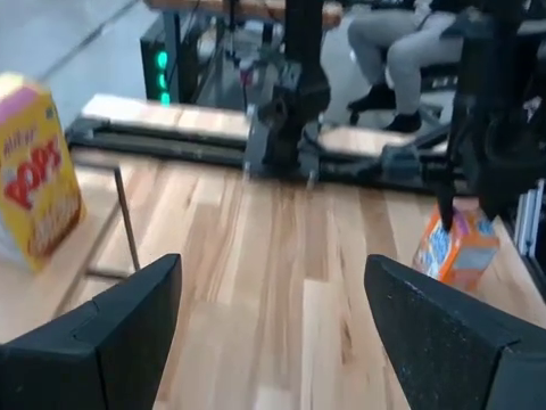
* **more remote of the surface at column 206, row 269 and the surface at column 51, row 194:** the surface at column 206, row 269
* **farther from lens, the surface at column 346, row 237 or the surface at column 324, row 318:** the surface at column 346, row 237
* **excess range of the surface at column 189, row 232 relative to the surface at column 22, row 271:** 24.7 centimeters
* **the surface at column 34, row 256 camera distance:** 26.7 centimeters
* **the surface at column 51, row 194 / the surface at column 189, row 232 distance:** 26.1 centimeters
